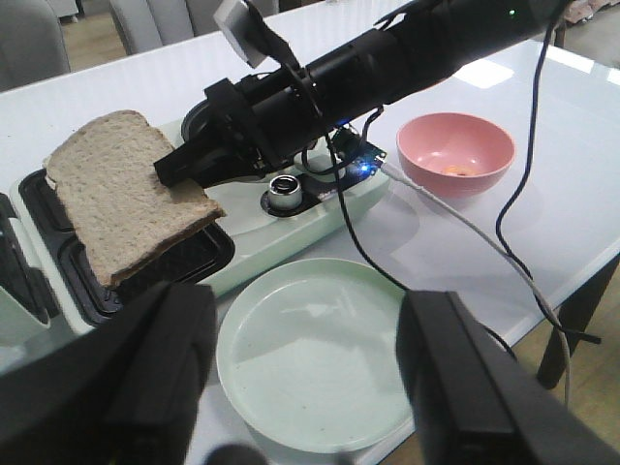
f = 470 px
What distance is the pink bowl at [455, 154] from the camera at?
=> 0.611 m
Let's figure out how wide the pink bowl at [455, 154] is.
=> 0.129 m
